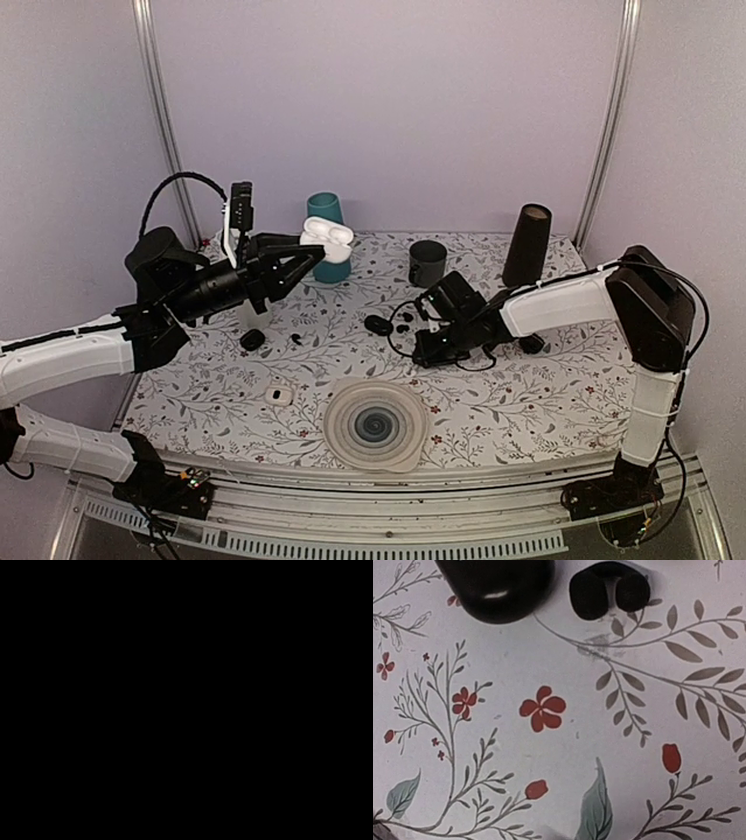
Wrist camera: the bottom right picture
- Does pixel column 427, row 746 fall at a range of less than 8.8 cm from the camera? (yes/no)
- No
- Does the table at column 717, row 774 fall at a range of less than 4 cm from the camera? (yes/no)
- No
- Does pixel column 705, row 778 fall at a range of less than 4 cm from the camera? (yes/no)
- No
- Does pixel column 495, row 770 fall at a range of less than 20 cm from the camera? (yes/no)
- Yes
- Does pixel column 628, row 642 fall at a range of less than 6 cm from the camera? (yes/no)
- No
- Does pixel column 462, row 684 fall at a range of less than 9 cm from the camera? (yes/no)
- No
